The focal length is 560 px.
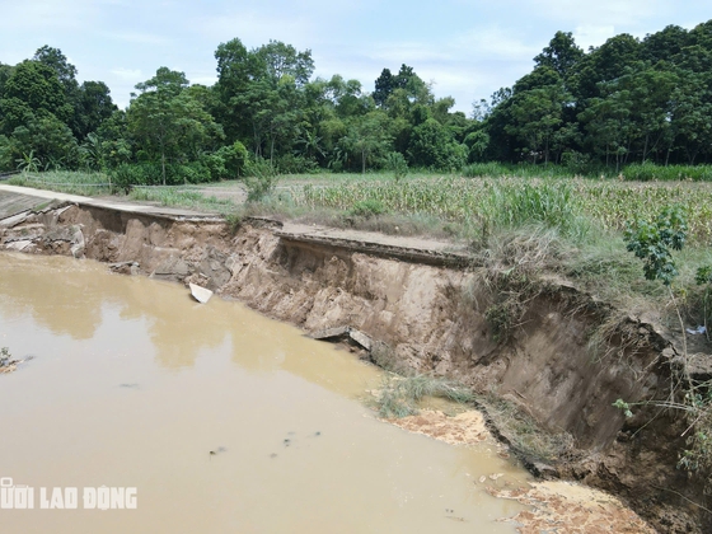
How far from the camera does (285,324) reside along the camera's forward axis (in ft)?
31.1

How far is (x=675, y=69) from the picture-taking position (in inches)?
993

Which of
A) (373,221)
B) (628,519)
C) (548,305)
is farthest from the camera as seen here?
(373,221)

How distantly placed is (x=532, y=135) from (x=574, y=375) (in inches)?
1075

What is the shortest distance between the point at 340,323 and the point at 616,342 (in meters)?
4.43

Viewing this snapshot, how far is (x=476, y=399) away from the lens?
637 cm

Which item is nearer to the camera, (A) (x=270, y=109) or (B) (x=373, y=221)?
(B) (x=373, y=221)

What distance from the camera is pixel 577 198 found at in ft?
31.1

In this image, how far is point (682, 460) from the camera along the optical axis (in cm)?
393

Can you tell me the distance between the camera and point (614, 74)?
2939cm

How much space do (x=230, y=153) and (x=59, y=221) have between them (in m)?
12.5

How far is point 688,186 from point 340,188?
28.9 feet

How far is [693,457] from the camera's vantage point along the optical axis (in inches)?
155

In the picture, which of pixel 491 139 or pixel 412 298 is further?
pixel 491 139

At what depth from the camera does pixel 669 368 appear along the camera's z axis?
4504 mm

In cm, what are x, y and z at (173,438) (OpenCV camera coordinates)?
(-182, 170, 555)

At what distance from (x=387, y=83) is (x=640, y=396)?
53.1 metres

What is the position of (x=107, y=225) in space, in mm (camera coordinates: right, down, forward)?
(-6929, -1153, 15530)

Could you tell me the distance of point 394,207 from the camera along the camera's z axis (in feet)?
38.8

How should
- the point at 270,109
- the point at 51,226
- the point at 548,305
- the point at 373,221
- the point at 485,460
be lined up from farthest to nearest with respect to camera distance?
1. the point at 270,109
2. the point at 51,226
3. the point at 373,221
4. the point at 548,305
5. the point at 485,460

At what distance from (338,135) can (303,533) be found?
34310mm

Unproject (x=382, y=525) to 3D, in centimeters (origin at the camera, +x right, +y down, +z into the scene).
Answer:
(20, 200, 433)

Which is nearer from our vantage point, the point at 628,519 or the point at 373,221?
the point at 628,519
